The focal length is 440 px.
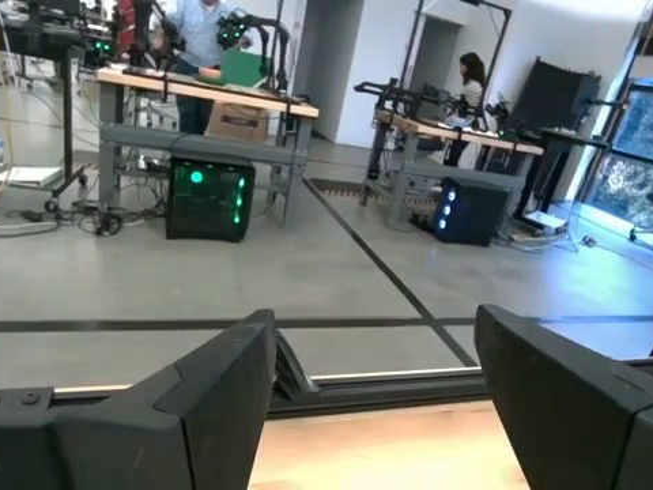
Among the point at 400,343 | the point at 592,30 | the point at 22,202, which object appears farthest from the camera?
the point at 592,30

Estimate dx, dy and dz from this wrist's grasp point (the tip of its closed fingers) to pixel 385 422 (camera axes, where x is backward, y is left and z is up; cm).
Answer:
(-24.1, -3.5, -12.2)

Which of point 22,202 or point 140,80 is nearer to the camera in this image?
point 140,80

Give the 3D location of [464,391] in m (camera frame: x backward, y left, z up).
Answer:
(-0.393, -0.125, -0.132)

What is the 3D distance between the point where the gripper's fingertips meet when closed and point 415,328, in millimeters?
2105

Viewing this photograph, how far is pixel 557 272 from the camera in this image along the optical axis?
3.31m

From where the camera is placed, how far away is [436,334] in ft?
6.99

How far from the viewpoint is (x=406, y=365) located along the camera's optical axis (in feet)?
6.05

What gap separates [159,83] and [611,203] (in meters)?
4.72

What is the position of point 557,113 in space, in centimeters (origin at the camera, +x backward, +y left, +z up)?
(-362.3, -191.8, 109.3)

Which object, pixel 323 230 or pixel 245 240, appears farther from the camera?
pixel 323 230

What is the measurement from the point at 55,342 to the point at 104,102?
1443 mm

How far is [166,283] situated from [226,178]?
0.75m

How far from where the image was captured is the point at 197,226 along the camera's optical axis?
258.9 cm

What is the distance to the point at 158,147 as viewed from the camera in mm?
2459

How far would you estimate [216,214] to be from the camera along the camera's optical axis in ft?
8.55

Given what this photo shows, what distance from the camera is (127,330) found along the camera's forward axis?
1.72m

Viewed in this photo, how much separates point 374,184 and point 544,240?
165.6 cm

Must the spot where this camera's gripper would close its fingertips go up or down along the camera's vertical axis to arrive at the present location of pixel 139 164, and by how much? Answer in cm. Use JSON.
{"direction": "up", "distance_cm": 51.3}

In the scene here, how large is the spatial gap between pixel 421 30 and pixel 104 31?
140.82 inches

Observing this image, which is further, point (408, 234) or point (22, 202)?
point (408, 234)

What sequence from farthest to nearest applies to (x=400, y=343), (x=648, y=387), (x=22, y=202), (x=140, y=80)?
(x=22, y=202) → (x=140, y=80) → (x=400, y=343) → (x=648, y=387)

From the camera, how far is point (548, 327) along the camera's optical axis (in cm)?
244.1

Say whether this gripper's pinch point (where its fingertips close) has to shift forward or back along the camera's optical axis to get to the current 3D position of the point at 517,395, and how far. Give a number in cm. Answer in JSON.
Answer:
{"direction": "back", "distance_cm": 2.4}

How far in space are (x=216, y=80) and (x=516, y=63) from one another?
10.799 feet

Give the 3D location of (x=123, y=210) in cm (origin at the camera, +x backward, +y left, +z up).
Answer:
(-264.8, 121.8, 20.7)

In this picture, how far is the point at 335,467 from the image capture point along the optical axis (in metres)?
0.30
